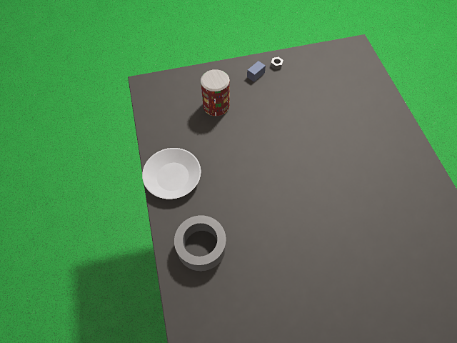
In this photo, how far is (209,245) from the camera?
884 millimetres

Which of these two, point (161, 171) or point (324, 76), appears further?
point (324, 76)

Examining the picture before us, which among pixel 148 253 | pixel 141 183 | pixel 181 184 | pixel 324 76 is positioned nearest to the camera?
pixel 181 184

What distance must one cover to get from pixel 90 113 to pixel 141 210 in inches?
25.99

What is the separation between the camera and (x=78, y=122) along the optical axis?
6.683 ft

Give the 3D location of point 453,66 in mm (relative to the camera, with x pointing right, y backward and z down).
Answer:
(1298, -2218, -603)

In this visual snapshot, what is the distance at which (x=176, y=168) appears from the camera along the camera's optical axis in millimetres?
979

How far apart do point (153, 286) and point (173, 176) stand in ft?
2.69

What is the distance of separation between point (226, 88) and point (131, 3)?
1.86 m

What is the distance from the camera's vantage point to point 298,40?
2.33m

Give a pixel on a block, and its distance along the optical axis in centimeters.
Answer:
[255,71], 110.5 centimeters

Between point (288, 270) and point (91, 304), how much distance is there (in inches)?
41.77

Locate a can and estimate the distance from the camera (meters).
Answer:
[216,92], 0.976 meters

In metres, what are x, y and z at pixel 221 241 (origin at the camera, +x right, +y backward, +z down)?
(-0.015, -0.839, 0.153)

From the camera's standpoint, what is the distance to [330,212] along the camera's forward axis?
92.3 centimetres

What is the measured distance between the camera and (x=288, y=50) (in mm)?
1188

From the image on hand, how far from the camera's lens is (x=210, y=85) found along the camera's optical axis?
97.6 cm

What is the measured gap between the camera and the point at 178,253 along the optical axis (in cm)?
82.7

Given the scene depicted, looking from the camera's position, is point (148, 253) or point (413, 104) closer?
point (148, 253)
